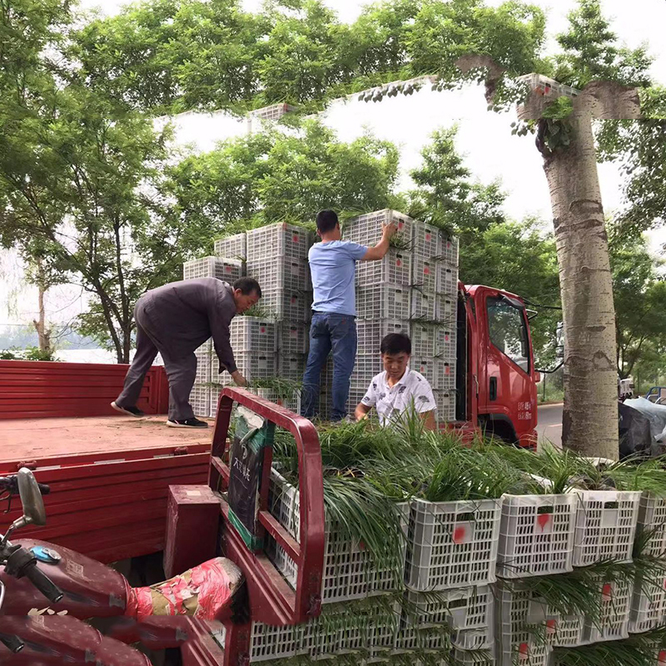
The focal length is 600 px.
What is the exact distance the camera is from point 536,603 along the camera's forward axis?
269 cm

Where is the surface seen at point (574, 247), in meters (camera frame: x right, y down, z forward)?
(2.74, -0.97, 6.85)

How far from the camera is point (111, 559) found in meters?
2.80

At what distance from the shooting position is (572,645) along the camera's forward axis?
9.19 ft

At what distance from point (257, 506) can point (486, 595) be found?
3.52ft

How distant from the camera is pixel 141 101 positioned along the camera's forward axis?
2047cm

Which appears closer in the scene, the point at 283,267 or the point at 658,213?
the point at 283,267

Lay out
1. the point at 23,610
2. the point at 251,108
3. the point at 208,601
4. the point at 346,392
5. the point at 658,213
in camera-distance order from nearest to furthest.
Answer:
the point at 23,610 < the point at 208,601 < the point at 346,392 < the point at 658,213 < the point at 251,108

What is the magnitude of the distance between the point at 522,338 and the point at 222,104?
15.6m

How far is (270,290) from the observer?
6.80 meters

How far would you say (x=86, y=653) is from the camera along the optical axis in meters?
1.94

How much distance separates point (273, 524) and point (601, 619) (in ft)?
5.73

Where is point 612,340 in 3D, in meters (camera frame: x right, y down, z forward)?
(3.14, 0.08, 6.76)

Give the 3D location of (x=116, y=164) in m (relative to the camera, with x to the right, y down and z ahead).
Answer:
(-5.04, -3.92, 14.01)

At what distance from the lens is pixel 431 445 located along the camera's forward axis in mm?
3086

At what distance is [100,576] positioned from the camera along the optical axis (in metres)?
2.31

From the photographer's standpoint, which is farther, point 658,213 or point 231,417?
point 658,213

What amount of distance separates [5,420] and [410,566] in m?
3.88

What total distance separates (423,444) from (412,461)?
0.33 metres

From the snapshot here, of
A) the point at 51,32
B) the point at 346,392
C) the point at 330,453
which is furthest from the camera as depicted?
the point at 51,32

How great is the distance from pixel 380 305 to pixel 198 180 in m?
11.7

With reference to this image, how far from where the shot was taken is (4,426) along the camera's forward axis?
433 centimetres
